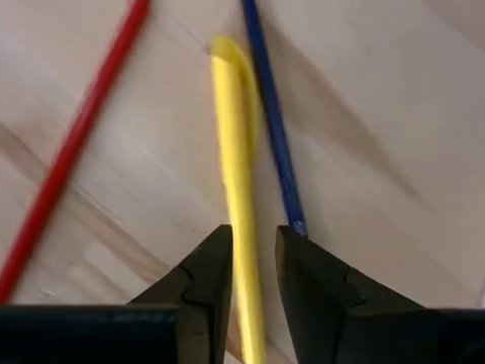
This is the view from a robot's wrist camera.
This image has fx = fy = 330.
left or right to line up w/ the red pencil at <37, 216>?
left
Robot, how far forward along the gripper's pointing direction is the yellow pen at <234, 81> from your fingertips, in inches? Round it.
2
